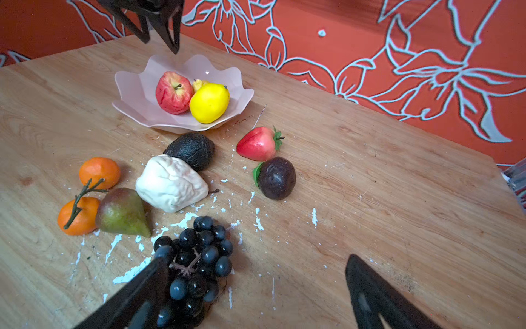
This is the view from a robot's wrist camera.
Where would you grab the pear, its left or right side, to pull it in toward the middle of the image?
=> right
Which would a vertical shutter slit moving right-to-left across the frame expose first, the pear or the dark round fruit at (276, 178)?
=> the dark round fruit
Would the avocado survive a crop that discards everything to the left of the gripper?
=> no
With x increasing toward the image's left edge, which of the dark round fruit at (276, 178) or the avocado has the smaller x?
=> the dark round fruit
